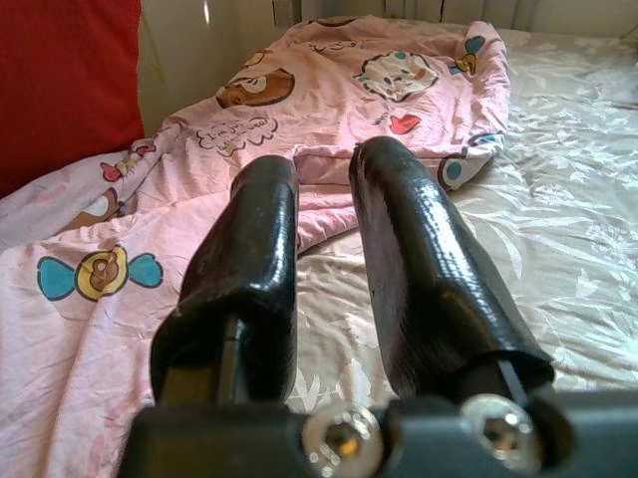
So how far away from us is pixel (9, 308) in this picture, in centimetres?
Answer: Roughly 40.5 centimeters.
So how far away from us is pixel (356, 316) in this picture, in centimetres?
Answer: Roughly 48.6 centimeters.
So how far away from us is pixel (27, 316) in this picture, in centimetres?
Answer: Roughly 41.2 centimeters.
